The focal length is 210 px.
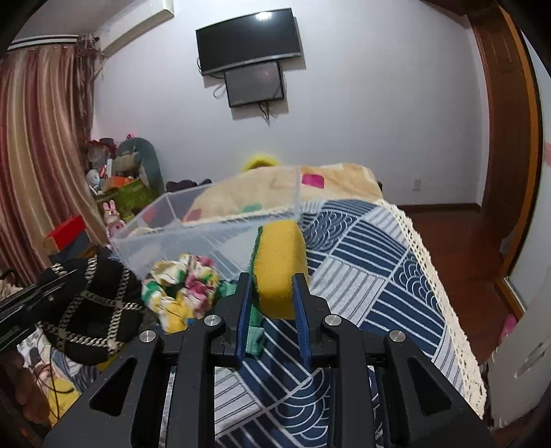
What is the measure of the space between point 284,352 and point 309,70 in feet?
5.207

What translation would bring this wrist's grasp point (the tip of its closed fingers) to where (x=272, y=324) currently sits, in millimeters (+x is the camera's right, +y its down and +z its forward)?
(2, 48, 46)

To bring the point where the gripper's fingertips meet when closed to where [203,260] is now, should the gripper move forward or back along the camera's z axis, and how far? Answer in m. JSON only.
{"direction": "forward", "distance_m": 0.061}

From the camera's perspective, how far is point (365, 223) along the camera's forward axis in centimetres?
24.3

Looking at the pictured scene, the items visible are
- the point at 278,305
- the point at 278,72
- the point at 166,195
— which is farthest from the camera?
the point at 278,72

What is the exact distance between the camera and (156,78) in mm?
1253

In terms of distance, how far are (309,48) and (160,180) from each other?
1.604 meters

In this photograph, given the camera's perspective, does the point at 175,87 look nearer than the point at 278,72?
No

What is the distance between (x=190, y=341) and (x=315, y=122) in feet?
5.097

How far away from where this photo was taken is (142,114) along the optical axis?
141.9cm

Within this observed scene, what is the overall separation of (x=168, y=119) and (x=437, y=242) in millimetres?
2292

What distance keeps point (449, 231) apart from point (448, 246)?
215mm

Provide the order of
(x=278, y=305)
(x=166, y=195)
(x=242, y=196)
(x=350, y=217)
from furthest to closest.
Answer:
(x=242, y=196), (x=166, y=195), (x=350, y=217), (x=278, y=305)

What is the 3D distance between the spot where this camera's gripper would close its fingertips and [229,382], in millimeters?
87

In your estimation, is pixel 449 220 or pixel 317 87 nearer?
pixel 317 87

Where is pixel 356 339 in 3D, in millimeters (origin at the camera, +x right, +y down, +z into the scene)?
(31, 39, 63)

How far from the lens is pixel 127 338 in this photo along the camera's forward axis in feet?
0.479

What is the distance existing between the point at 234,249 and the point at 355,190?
0.628 metres

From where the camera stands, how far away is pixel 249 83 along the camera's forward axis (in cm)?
120.4

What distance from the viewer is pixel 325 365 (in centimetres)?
6.4

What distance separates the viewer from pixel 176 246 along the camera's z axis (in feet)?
0.720

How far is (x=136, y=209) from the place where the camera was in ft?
4.076

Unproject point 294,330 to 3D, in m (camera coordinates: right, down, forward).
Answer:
(0.021, 0.087, 0.167)

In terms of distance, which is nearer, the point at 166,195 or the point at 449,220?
the point at 166,195

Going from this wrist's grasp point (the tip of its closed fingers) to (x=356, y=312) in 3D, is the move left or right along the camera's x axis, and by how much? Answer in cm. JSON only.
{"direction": "right", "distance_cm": 7.3}

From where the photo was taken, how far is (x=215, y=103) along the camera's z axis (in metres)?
1.360

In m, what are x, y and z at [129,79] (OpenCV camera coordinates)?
(-1.253, -1.335, 1.244)
